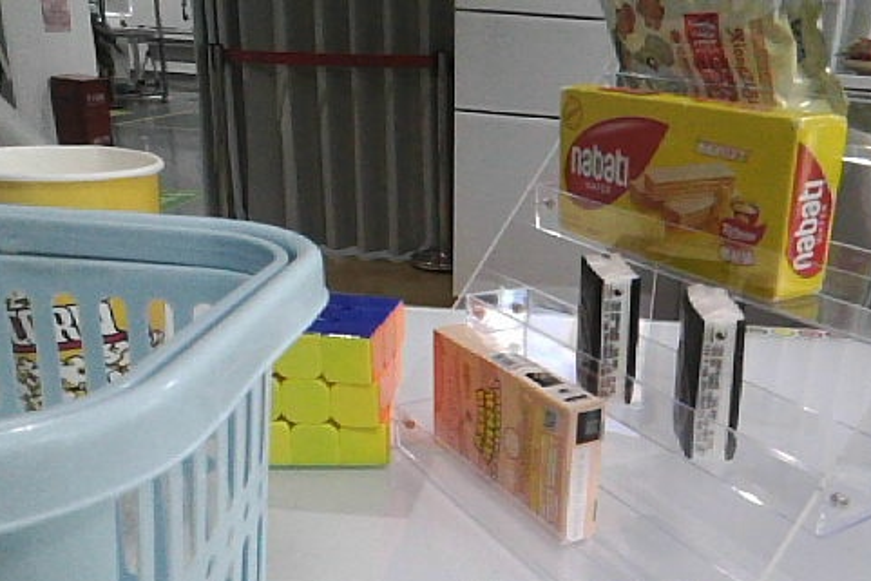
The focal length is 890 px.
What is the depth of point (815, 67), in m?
0.483
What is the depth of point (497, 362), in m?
0.518
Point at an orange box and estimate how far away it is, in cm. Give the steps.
Location: (710, 189)
Edges: (685, 270), (706, 99)
Apparent size = √((706 - 685)² + (270 - 99)²) = 172 px
True size ≈ 9.1 cm
Distance = focal length × true size / apparent size = 890 × 9.1 / 172 = 47.1 cm
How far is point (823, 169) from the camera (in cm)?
44.2
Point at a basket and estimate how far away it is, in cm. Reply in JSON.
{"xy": [131, 484], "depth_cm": 19.9}
